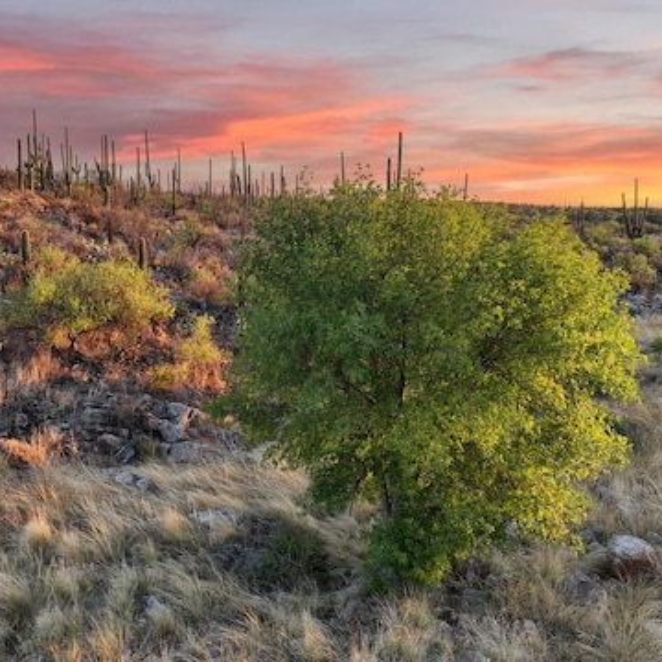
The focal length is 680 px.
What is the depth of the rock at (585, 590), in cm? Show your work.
Opposite edges: (564, 590), (607, 590)
True span ≈ 34.4 cm
Span in pixels = 607 − 564 = 43 px
Distance = focal length × true span ÷ span in pixels = 680 × 34.4 ÷ 43 = 544.0 cm
